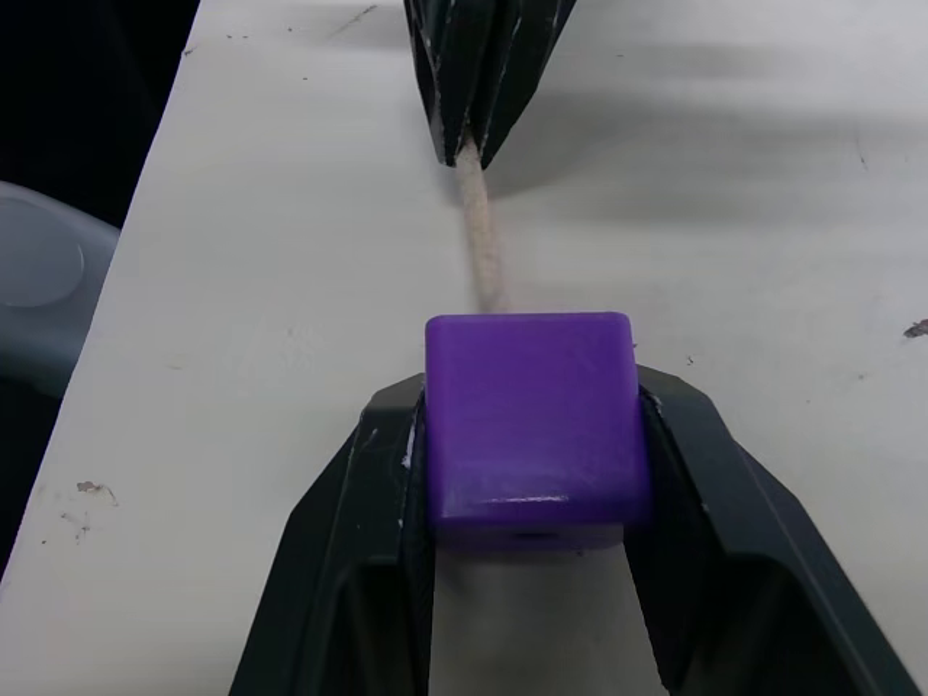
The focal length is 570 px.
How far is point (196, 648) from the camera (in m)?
0.086
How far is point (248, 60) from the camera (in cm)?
14.5
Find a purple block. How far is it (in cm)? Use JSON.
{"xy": [534, 427], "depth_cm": 7.3}
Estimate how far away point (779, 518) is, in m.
0.060
